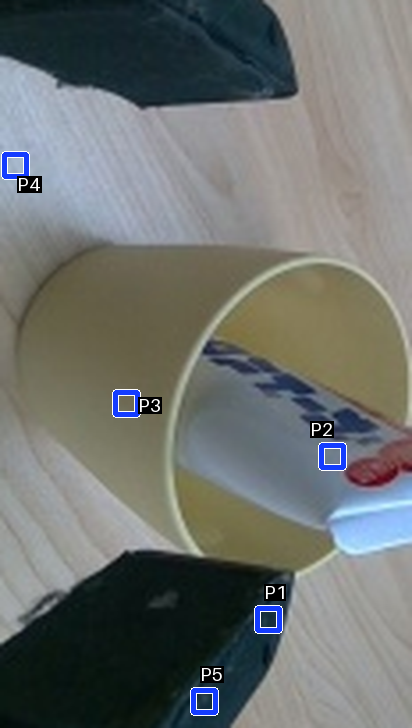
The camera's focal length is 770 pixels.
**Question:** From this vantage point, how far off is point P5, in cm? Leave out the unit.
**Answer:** 8.2

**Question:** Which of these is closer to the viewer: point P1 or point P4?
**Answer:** point P1

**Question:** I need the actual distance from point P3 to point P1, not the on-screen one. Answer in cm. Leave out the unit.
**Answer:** 10.1

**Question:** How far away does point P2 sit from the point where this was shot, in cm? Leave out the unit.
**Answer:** 15.0

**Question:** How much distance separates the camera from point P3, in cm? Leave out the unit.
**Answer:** 19.1

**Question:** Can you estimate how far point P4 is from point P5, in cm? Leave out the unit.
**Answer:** 19.7

